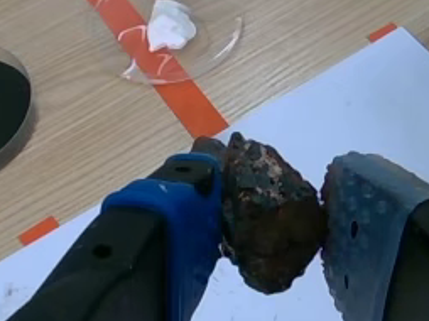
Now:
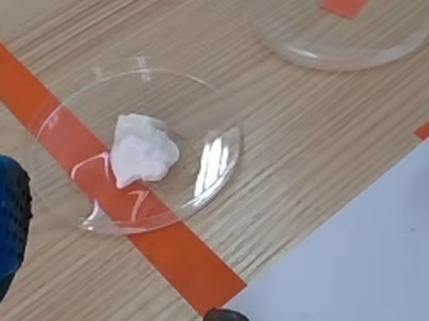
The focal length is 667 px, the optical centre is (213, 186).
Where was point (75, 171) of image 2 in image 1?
[120, 36]
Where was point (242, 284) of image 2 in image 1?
[226, 125]
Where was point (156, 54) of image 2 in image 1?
out of view
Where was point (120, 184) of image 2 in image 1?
[152, 49]
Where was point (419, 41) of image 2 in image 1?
out of view
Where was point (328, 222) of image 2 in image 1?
[292, 91]
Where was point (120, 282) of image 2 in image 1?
[145, 115]
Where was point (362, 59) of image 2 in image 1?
out of view
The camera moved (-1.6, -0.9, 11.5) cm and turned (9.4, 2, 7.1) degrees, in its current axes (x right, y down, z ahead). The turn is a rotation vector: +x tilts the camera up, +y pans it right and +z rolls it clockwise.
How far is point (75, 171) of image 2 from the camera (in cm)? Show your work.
In image 1: (120, 36)
Lens distortion: small
With the camera's turn undone = (120, 36) rotated by (-9.4, -2, -7.1) degrees = (88, 161)
Parallax in x = 88 - 75 = 13 px
Pixels from centre = 88 - 213 = -125 px
Depth = (focal length · move right - pixels from centre · move ahead) / parallax = (667 · (-1.6) - (-125) · 11.5) / 13 = (-1067.2 - (-1437.5)) / 13 = 370.3 / 13 = 28.5 cm
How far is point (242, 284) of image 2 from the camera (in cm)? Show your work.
In image 1: (226, 125)
Lens distortion: small
With the camera's turn undone = (226, 125) rotated by (-9.4, -2, -7.1) degrees = (202, 235)
Parallax in y = 235 - 284 = -49 px
Pixels from centre = 235 - 186 = 49 px
Depth = (focal length · move down - pixels from centre · move ahead) / parallax = (667 · (-0.9) - 49 · 11.5) / (-49) = (-600.3 - 563.5) / (-49) = -1163.8 / (-49) = 23.8 cm
